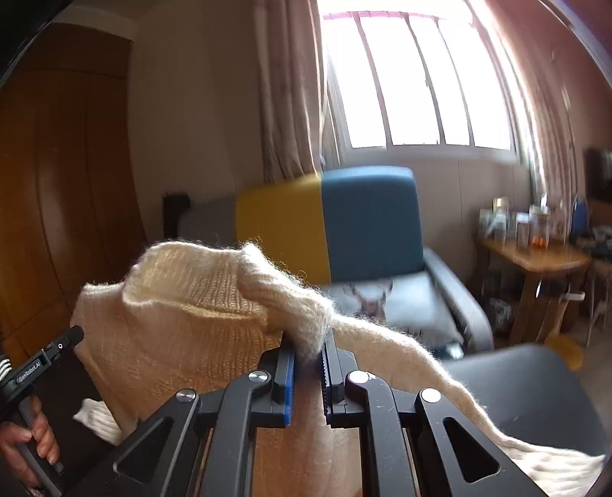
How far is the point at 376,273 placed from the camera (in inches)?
34.57

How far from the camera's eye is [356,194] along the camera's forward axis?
0.86m

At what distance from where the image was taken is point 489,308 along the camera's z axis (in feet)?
3.01

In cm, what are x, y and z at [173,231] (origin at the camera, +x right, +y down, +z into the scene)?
(-73.2, -19.4, 112.9)

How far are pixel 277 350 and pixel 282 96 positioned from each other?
109.1 cm

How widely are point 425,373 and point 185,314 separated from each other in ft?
0.48

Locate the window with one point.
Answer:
(417, 80)

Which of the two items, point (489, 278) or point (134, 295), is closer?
point (134, 295)

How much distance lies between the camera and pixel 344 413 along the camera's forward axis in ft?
0.21

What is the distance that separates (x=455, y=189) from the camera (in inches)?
38.78

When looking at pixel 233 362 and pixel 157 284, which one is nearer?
pixel 233 362

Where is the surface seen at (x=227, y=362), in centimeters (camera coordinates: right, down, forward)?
(-4.5, 5.4, 12.0)

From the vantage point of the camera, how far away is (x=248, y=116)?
3.371 ft

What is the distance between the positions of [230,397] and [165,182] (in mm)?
1576

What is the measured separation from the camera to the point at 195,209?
107.6cm

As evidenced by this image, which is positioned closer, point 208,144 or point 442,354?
point 442,354

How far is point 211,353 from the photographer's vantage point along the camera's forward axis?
0.12 meters

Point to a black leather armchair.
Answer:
(456, 293)

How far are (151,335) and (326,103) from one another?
44.39 inches
